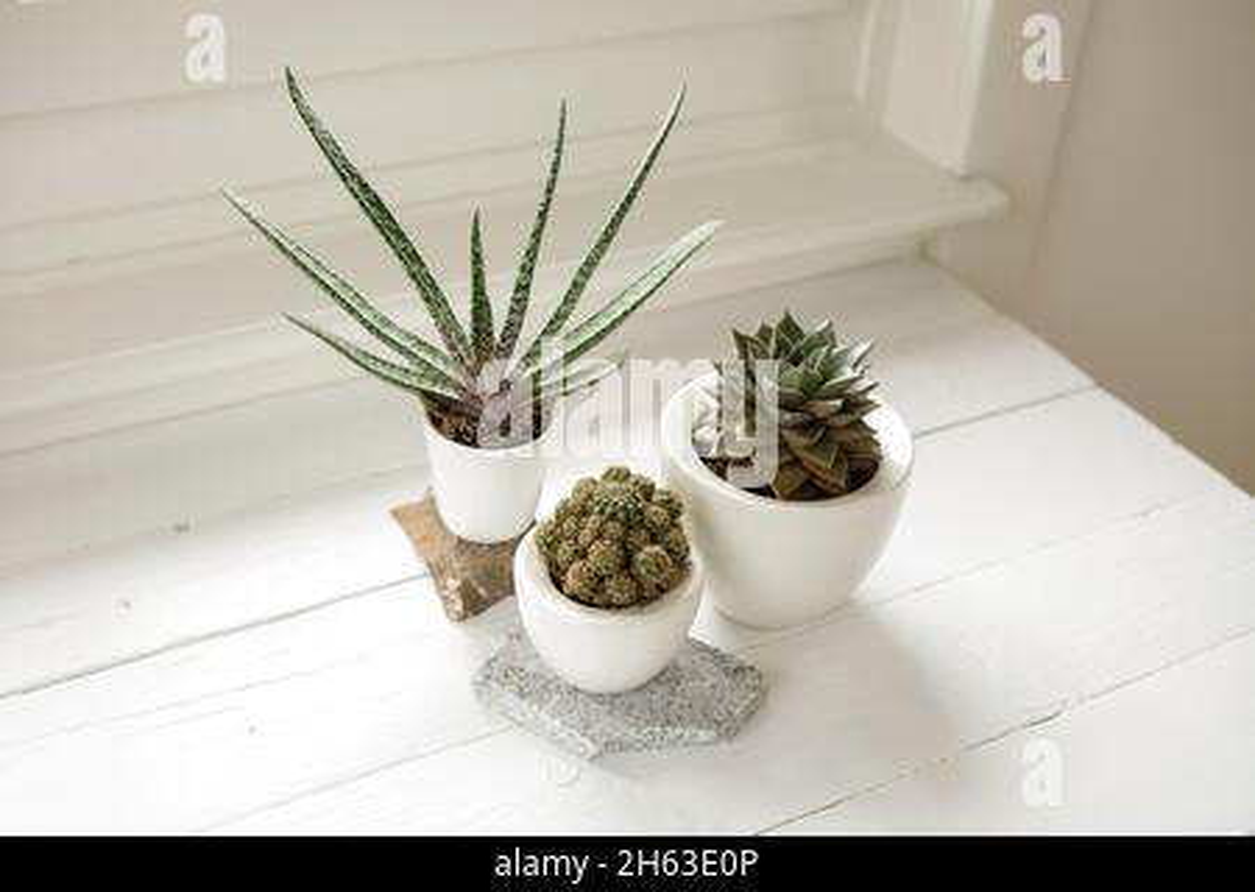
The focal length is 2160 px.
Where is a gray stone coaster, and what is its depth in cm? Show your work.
Position in the image: (626, 717)
Opposite edges: (481, 698), (757, 703)
Size in pixels = sqrt((757 - 481)**2 + (703 - 698)**2) = 276 px
True size ~ 13.8 cm
Distance = focal length * true size / size in pixels = 2160 * 13.8 / 276 = 108.0 cm
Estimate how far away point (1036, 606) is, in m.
1.169
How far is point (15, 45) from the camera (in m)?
1.202
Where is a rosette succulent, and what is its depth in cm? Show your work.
Position in the image: (793, 413)
Opposite edges: (762, 324), (821, 497)
Size in pixels = sqrt((821 - 762)**2 + (497 - 324)**2) = 183 px
True size ~ 9.1 cm
Distance = focal length * true size / size in pixels = 2160 * 9.1 / 183 = 107.4 cm
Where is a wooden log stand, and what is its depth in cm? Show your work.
Position in the image: (458, 561)
Opposite edges: (402, 505), (500, 600)
Size in pixels = sqrt((500 - 402)**2 + (600 - 505)**2) = 136 px
True size ~ 7.2 cm
Distance = focal length * true size / size in pixels = 2160 * 7.2 / 136 = 114.4 cm
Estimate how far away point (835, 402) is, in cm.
106.7
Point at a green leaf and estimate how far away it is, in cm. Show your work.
Position in the image: (386, 229)
Opposite edges: (288, 71), (472, 360)
Size in pixels = sqrt((472 - 288)**2 + (360 - 71)**2) = 343 px
True size ~ 17.2 cm
Distance = focal length * true size / size in pixels = 2160 * 17.2 / 343 = 108.3 cm
